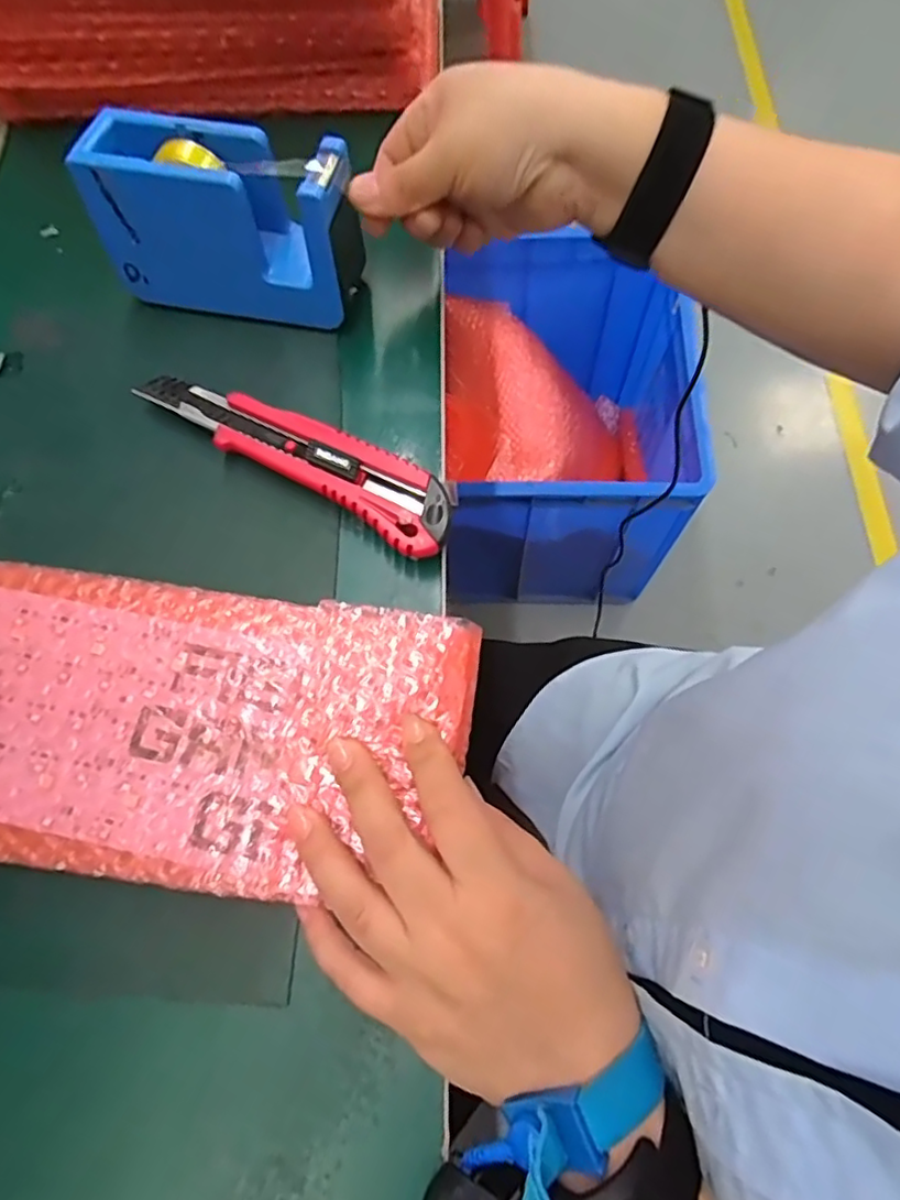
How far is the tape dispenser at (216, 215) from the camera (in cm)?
34.0
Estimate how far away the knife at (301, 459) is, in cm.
33.2
